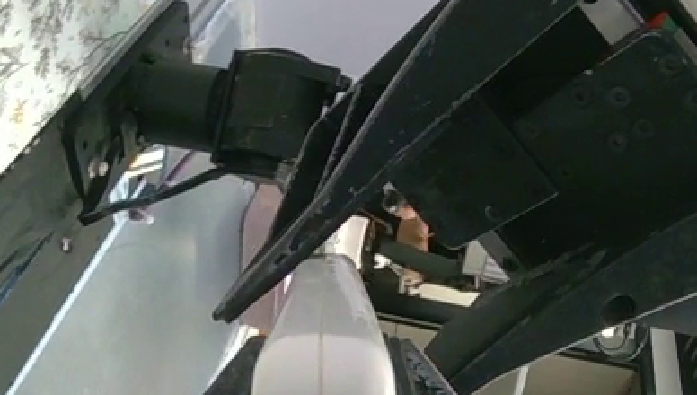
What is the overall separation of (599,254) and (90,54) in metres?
0.40

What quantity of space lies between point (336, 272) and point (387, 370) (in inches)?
2.08

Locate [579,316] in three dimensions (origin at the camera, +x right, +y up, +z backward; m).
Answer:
(0.059, -0.031, -0.195)

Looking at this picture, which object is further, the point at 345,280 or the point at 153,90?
the point at 153,90

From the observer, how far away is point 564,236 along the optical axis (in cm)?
22.3

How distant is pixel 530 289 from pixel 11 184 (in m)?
0.33

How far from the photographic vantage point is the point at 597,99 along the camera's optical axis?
0.20 meters

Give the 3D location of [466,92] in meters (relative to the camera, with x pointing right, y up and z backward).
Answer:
(0.028, 0.025, -0.186)

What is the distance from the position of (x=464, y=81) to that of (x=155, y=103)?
1.305 ft

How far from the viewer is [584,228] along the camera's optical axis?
21.7 cm

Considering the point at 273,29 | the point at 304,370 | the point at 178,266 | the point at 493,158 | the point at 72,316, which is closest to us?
the point at 304,370

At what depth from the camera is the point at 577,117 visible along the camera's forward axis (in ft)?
0.66

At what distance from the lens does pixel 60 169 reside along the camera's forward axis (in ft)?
1.58

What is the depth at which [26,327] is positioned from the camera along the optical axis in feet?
1.53

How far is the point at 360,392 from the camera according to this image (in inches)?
3.32

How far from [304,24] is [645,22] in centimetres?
70.8

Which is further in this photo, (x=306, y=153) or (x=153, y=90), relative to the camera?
(x=153, y=90)

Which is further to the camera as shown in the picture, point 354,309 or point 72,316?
point 72,316

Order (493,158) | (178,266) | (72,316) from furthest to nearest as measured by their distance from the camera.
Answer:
1. (178,266)
2. (72,316)
3. (493,158)

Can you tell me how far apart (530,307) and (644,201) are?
4.1 centimetres

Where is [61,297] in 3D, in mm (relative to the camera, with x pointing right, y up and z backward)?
(-190, -66, -507)

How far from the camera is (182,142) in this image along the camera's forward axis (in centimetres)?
55.5

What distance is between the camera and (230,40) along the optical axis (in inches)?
30.46
